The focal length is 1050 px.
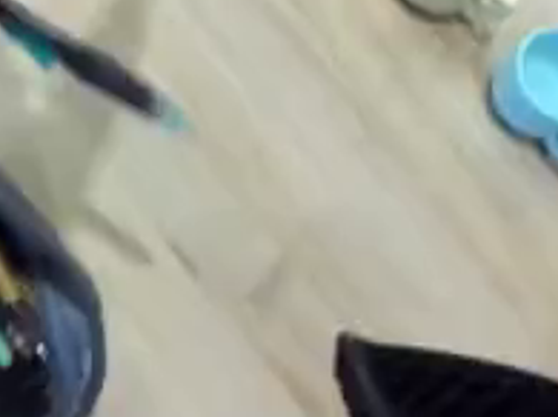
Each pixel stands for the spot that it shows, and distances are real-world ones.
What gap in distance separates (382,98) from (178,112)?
0.118m

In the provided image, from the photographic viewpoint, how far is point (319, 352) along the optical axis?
55.1 centimetres

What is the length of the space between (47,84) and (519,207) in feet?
0.885

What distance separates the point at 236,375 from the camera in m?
0.532

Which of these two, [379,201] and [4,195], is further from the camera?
[379,201]

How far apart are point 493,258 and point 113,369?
22.1 cm

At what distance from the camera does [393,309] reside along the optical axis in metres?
0.571

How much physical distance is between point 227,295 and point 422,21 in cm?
20.5

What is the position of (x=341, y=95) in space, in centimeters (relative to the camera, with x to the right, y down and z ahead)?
(3.2, -6.2, 60.0)

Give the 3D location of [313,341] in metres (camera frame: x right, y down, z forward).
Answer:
(0.016, 0.069, 0.551)

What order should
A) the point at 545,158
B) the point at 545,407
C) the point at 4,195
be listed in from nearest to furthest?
the point at 545,407, the point at 4,195, the point at 545,158

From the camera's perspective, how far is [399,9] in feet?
2.064

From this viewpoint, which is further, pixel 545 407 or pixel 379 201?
pixel 379 201

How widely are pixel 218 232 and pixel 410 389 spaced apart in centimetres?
39.1

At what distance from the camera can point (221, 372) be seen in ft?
1.741

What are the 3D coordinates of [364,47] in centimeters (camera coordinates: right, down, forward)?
(4.6, -9.1, 61.5)

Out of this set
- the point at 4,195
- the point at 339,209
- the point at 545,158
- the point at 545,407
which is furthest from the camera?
the point at 545,158

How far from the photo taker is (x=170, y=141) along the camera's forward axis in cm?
55.9

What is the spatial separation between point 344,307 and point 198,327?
80 mm

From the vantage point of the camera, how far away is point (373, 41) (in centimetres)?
61.7

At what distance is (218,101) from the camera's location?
575mm

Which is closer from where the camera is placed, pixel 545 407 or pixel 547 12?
pixel 545 407

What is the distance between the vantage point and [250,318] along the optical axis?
21.42 inches
